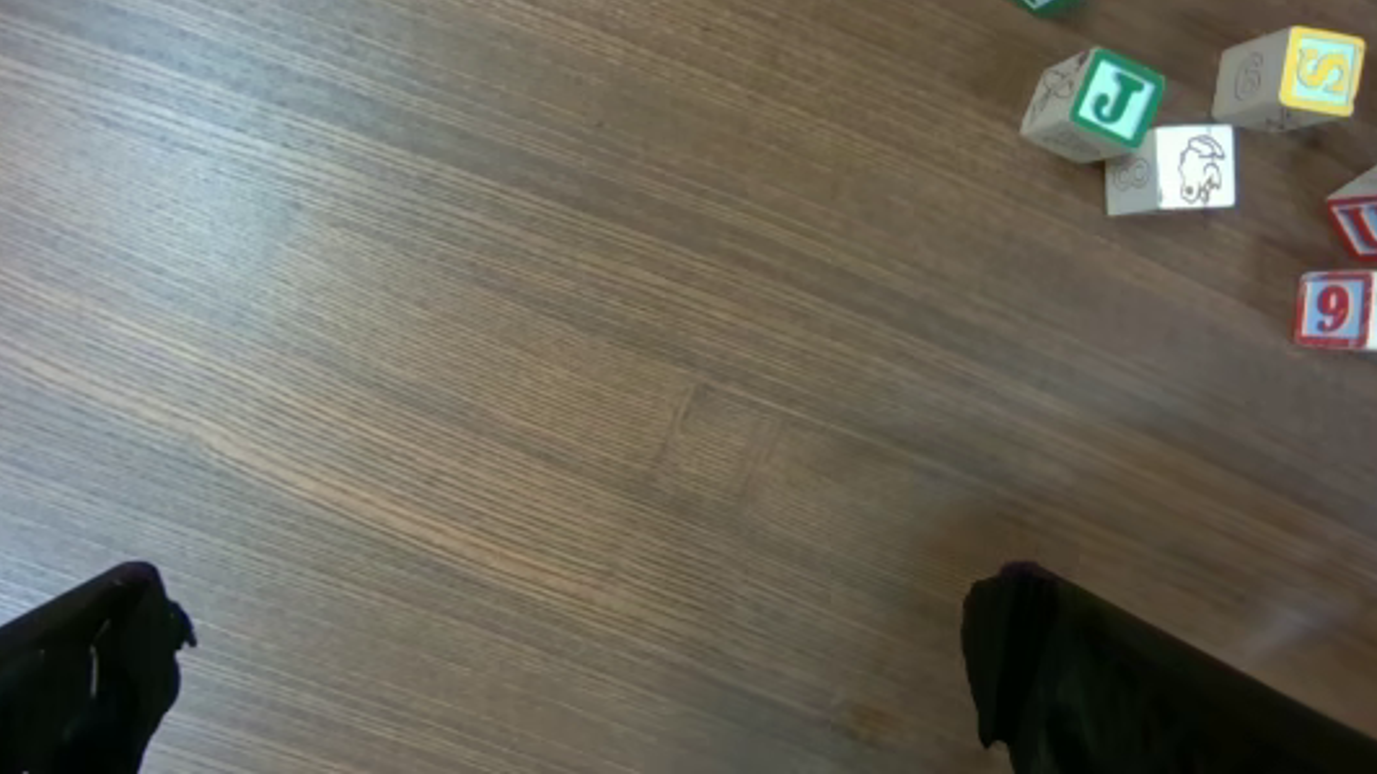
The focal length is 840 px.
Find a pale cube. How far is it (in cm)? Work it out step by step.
Position in the image: (1178, 174)
Edges: (1167, 127), (1173, 210)
Size in pixels = √((1173 - 1167)² + (210 - 127)²) = 83 px
Real size ≈ 3.1 cm
Depth = focal length × real size / size in pixels = 840 × 3.1 / 83 = 31.4 cm
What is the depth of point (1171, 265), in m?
0.34
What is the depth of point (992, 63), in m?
0.33
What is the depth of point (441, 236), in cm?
31.7
